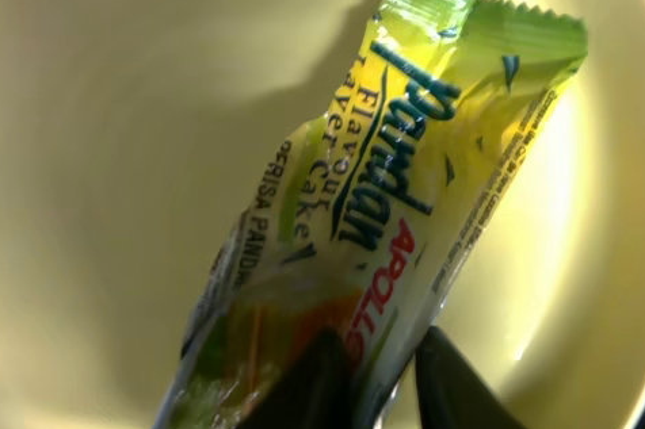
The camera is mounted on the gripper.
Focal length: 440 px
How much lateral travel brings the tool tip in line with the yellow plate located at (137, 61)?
left by 57 mm
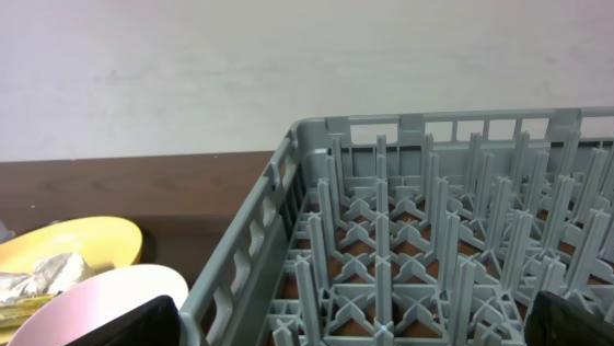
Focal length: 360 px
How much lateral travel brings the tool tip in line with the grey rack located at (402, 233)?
right by 57 mm
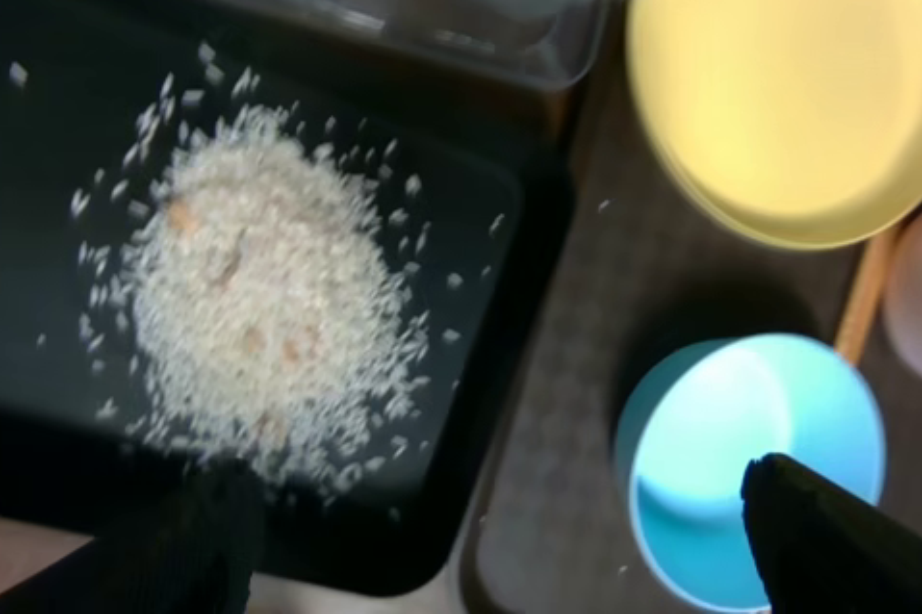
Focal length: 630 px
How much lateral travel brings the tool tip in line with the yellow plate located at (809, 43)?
right by 151 mm
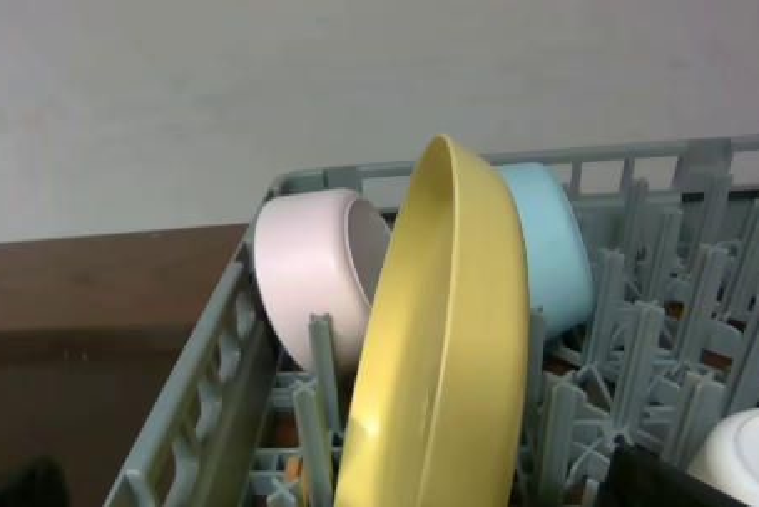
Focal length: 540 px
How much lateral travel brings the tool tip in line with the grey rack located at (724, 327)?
right by 254 mm
